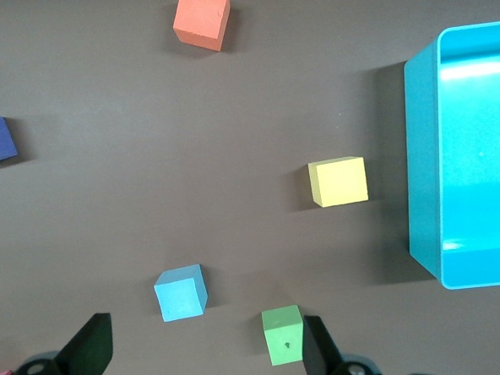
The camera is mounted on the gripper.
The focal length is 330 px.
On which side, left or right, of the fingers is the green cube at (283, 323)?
Right.
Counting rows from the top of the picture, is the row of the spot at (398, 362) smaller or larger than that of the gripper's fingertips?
Larger.
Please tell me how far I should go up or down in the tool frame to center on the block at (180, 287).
Down 0.097 metres.
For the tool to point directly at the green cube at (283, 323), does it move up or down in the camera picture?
Down.
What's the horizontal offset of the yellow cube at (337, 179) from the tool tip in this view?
Right 0.157 metres.
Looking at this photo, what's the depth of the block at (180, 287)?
Around 0.474 metres.
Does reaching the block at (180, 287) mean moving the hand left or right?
Left.
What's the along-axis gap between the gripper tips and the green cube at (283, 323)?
Around 0.317 metres.
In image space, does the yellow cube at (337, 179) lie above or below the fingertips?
Above.
